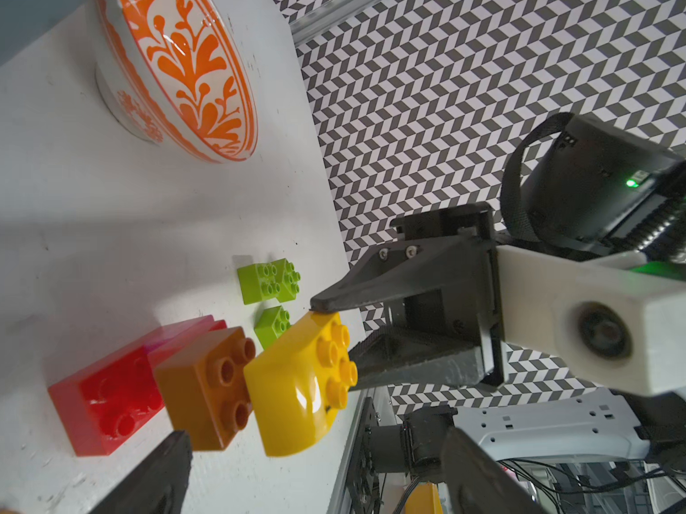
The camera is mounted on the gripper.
- fingertip line-up move for the bowl at x=126, y=87: left 0.087 m, up 0.096 m
- the bowl at x=126, y=87 ahead of fingertips along the approach axis: 0.107 m
